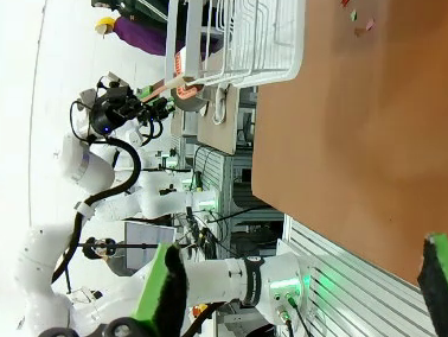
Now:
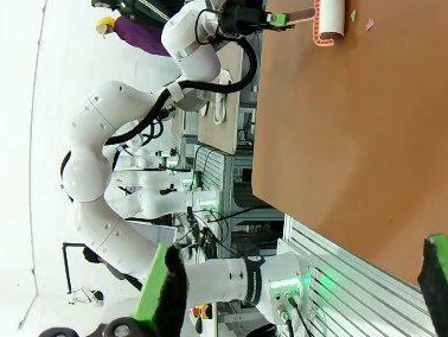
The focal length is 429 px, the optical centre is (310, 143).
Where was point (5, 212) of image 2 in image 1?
[4, 212]
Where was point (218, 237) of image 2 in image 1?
[218, 238]
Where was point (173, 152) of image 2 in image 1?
[173, 152]
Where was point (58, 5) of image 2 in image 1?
[58, 5]
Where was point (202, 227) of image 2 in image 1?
[201, 227]
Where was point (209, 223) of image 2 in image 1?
[208, 224]
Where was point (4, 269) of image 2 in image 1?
[3, 269]
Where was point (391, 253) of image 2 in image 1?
[391, 253]
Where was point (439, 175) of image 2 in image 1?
[438, 174]
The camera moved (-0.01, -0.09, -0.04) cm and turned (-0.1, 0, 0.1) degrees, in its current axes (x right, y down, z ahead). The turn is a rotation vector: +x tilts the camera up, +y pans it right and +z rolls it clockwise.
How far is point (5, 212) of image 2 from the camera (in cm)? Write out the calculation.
Same point in image 1: (4, 212)
Lens distortion: too large to triangulate
Depth ≈ 274.1 cm
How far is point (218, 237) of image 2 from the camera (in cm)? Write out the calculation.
Same point in image 1: (218, 238)
Lens distortion: small
Without the rotation = (218, 238) rotated by (0.1, 0, -0.1) degrees = (218, 237)
Disparity in x = 218 - 218 = 0 px, too small to triangulate
Depth ≈ 206.6 cm
